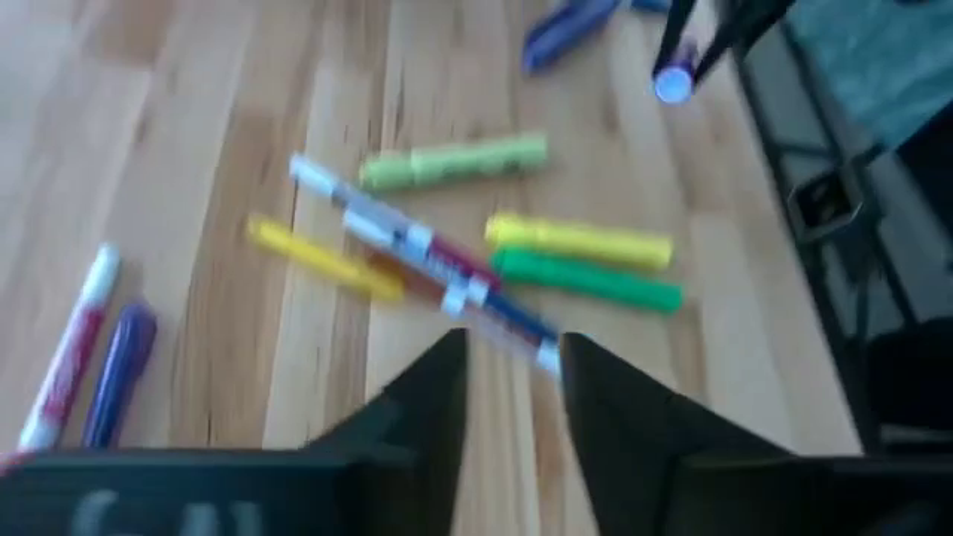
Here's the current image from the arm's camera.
1. If you stood facing the lens, would the light green marker at column 419, row 168 be on your right compared to the pink marker at column 48, row 417?
no
2. If the box drawn around the light green marker at column 419, row 168 is expanded until it covers the pink marker at column 48, row 417 too, which vertical edge of the box stays where it was, the left or right one?
right
3. Rebuilding this photo as paper cutout layers, should the light green marker at column 419, row 168 be placed in front of the pink marker at column 48, row 417?
no
4. In a depth map from this camera where larger values mean farther, would the light green marker at column 419, row 168 have a larger value than the pink marker at column 48, row 417?
yes
